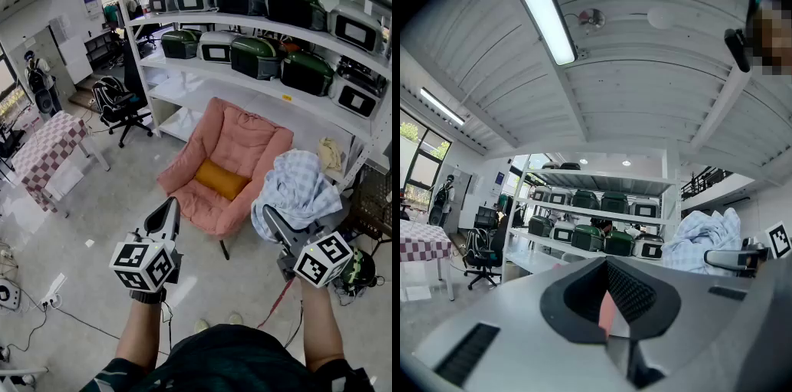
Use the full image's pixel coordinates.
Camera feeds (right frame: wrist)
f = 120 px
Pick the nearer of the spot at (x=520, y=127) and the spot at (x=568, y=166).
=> The spot at (x=568, y=166)
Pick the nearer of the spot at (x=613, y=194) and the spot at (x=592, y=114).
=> The spot at (x=613, y=194)
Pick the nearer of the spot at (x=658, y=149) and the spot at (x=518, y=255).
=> The spot at (x=518, y=255)
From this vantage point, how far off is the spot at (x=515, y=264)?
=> About 1.5 metres
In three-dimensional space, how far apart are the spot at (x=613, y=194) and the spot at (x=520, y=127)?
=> About 2.4 metres
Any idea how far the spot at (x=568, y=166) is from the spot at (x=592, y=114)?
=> About 0.9 metres
